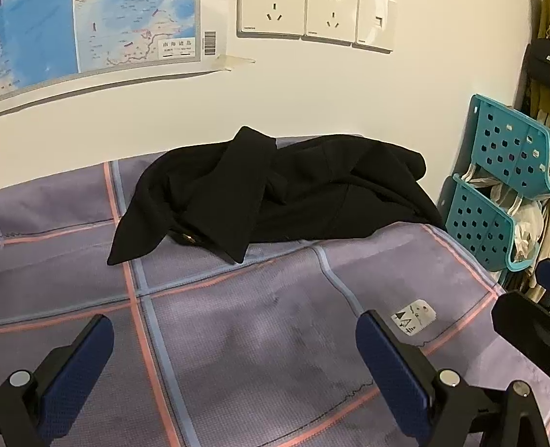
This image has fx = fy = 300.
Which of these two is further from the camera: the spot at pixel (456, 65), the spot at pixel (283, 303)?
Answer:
The spot at pixel (456, 65)
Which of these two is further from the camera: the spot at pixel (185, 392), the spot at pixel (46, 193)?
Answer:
The spot at pixel (46, 193)
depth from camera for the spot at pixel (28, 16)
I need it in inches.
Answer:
8.0 inches
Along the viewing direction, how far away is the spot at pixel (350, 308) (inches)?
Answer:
11.2 inches
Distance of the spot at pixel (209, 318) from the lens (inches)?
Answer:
9.9 inches
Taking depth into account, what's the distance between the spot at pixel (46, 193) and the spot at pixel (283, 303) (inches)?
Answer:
12.9 inches
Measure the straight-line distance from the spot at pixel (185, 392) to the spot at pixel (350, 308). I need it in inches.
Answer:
6.9 inches
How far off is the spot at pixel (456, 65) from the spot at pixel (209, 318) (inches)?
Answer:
30.9 inches
